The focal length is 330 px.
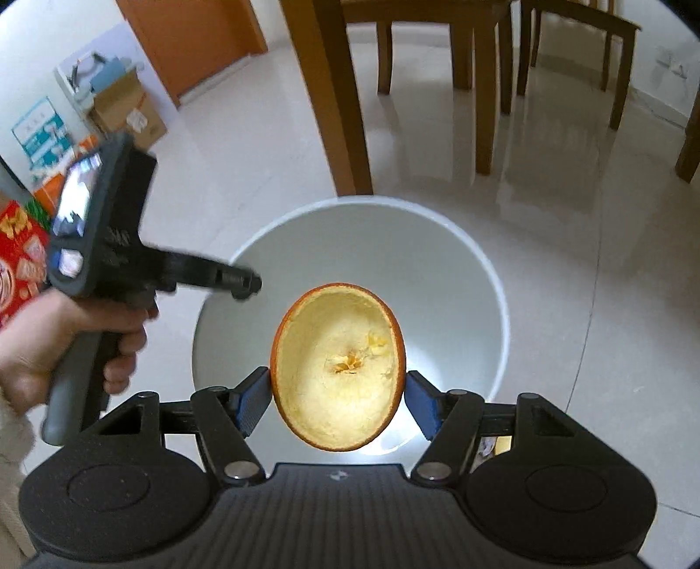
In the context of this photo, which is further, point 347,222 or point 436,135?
point 436,135

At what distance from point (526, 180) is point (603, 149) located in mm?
279

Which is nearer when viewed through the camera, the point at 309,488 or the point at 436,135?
the point at 309,488

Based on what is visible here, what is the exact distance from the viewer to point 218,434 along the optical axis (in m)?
0.068

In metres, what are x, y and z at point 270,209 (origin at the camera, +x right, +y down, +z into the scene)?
(-0.172, -0.193, 0.633)

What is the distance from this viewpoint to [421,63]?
0.837 meters

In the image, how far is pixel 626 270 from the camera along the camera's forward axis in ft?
1.310

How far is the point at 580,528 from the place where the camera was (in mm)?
34

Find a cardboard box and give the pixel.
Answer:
(127, 110)

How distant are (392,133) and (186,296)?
570mm

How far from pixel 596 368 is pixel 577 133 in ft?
1.866

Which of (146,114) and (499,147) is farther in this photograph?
(146,114)

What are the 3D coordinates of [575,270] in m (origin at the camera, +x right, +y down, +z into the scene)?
(0.348, -0.053, 0.425)

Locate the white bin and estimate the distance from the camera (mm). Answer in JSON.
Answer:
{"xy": [350, 218], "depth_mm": 263}

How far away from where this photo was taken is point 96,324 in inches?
5.29

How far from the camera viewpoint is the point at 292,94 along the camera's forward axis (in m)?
0.910

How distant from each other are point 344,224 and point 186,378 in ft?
1.393

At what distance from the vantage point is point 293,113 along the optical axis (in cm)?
83.1

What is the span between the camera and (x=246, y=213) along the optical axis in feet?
2.120
